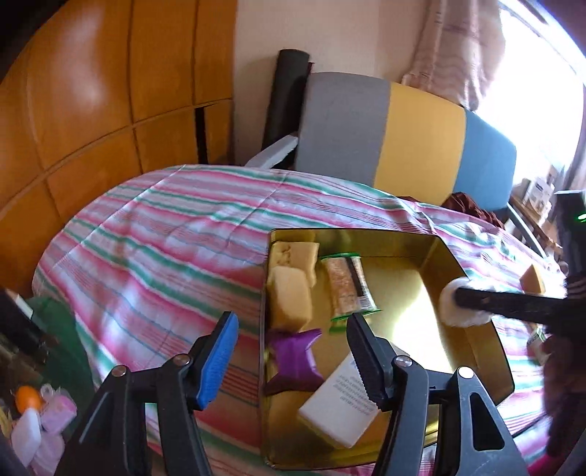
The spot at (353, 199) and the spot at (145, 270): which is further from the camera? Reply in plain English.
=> The spot at (353, 199) is further.
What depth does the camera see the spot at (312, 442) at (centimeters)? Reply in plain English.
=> I'd say 15.7 centimetres.
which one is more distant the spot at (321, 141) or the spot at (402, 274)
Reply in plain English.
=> The spot at (321, 141) is the farther one.
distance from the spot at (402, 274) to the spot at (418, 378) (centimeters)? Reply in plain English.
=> The distance is about 29.3 centimetres.
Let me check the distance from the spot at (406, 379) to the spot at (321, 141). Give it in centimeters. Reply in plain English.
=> That's roughly 102.8 centimetres.
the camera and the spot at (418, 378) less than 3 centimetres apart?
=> No.
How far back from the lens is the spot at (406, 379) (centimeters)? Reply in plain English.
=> Close to 6.2 centimetres.
